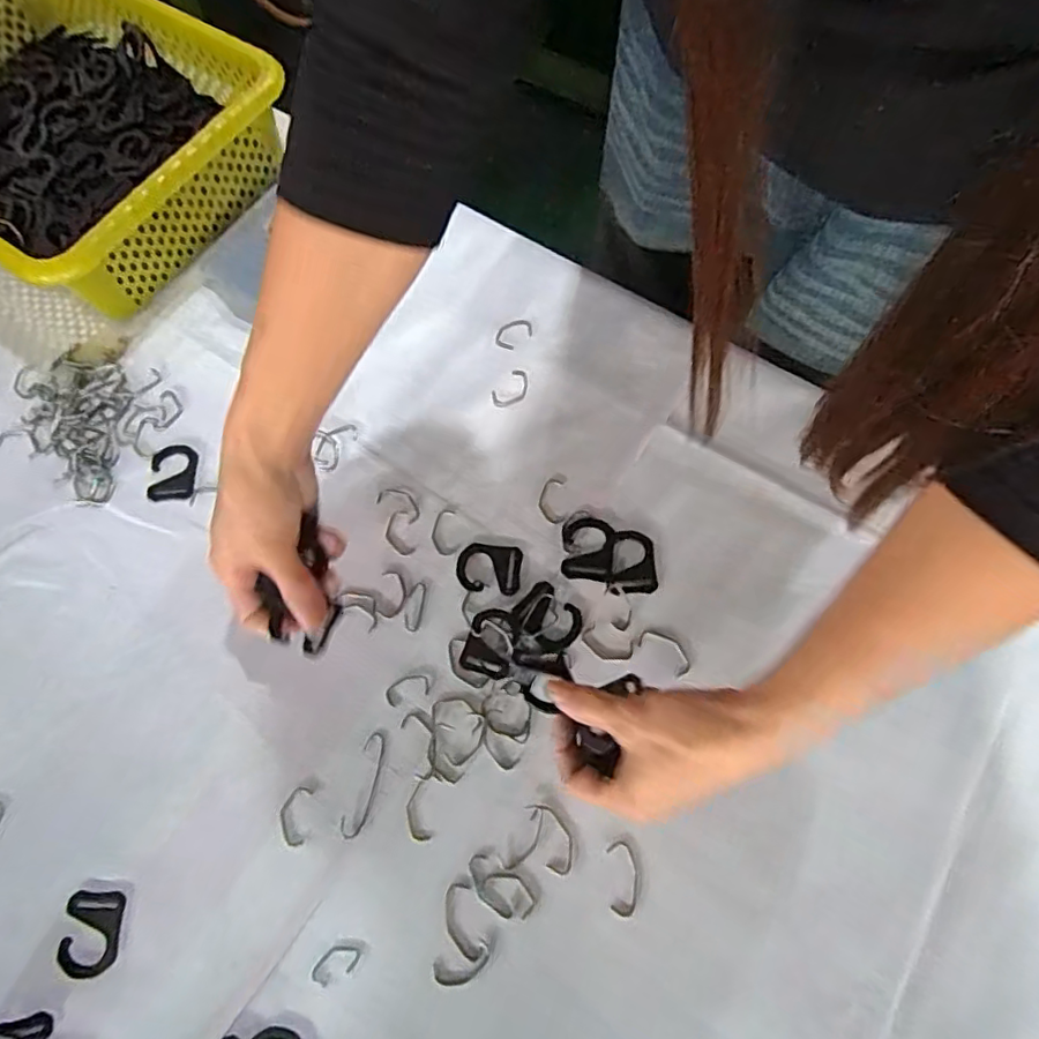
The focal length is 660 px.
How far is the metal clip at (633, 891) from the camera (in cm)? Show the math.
Edges: (622, 838), (627, 919)
Real size ≈ 4.7 cm
Size in the image = √((627 - 622)² + (919 - 838)²) = 81 px
Distance = focal length · real size / size in the image = 660 · 4.7 / 81 = 38.3 cm
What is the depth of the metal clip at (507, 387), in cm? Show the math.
Edges: (527, 373), (495, 407)
Real size ≈ 3.5 cm
Size in the image = √((527 - 495)² + (407 - 373)²) = 47 px
Distance = focal length · real size / size in the image = 660 · 3.5 / 47 = 49.1 cm
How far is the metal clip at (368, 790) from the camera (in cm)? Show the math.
Edges: (383, 732), (349, 840)
Real size ≈ 6.9 cm
Size in the image = √((383 - 349)² + (840 - 732)²) = 113 px
Distance = focal length · real size / size in the image = 660 · 6.9 / 113 = 40.3 cm
